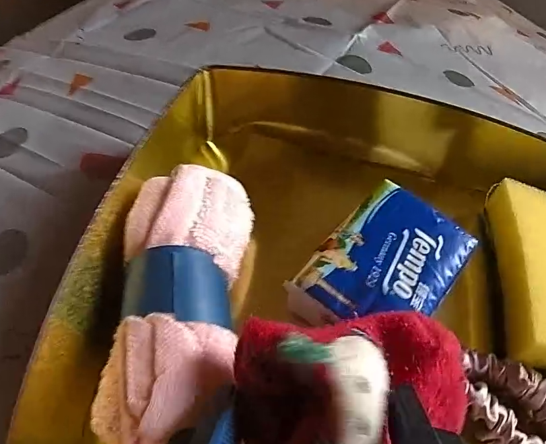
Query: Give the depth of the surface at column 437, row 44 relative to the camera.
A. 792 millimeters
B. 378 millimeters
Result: B
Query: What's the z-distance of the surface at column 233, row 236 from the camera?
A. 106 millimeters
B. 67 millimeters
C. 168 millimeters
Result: C
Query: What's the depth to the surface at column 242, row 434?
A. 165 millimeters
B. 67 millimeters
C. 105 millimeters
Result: C
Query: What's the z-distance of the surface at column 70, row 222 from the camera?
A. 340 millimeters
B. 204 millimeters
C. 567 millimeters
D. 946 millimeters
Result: B
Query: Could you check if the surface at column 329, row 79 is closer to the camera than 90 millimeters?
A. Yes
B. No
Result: B
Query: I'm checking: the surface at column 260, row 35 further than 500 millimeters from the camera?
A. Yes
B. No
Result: B
